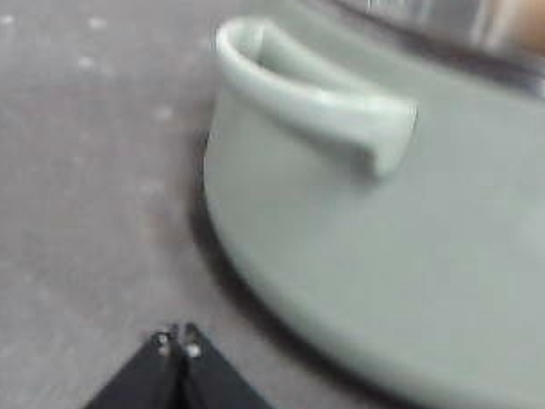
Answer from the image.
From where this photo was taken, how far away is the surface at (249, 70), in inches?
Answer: 9.6 inches
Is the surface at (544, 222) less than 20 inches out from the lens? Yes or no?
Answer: yes
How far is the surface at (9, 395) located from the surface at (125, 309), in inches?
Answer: 2.5 inches
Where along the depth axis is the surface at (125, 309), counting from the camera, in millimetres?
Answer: 328 millimetres
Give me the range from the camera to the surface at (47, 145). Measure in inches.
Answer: 16.7 inches
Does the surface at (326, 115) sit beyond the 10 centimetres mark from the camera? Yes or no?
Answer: yes
